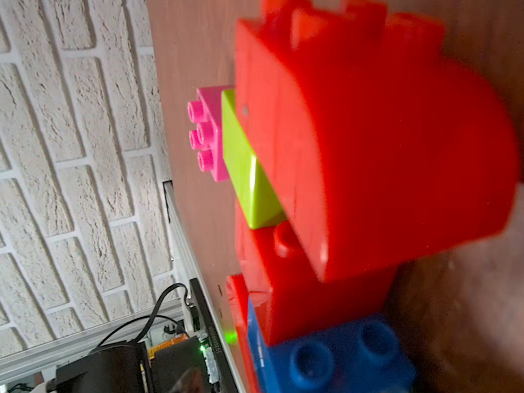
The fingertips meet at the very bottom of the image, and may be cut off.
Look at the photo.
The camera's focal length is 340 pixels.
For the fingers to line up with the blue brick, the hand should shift 0.008 metres right.
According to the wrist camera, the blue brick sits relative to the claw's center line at 0.018 metres up.
